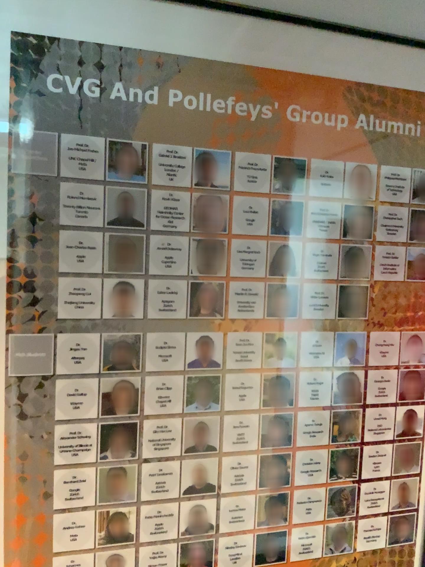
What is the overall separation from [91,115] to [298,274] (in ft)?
1.56

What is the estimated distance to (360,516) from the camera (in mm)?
996

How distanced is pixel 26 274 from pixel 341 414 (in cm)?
66

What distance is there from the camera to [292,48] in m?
0.89

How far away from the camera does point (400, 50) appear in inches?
37.6

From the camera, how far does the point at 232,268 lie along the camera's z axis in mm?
888

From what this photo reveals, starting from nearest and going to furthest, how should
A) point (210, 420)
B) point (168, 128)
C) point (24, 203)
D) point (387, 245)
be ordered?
point (24, 203)
point (168, 128)
point (210, 420)
point (387, 245)

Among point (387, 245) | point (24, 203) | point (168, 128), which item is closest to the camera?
point (24, 203)

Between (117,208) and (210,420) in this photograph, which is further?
(210,420)

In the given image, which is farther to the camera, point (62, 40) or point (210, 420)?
point (210, 420)

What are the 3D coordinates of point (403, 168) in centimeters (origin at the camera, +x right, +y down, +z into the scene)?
(39, -22, 97)

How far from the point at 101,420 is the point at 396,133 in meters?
0.80

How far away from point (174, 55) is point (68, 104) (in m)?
0.21

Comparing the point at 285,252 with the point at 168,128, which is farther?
the point at 285,252

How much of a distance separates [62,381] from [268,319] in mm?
390

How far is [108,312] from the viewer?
834 mm

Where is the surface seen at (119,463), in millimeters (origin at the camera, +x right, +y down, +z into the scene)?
(-166, 334, 855)

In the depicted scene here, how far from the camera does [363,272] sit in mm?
961

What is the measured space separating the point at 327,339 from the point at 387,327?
0.14 metres

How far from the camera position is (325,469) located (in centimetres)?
96

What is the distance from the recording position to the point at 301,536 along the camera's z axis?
96cm

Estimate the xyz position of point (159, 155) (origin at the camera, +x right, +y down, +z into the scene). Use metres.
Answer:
(-0.09, -0.22, 0.84)

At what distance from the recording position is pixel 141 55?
82cm
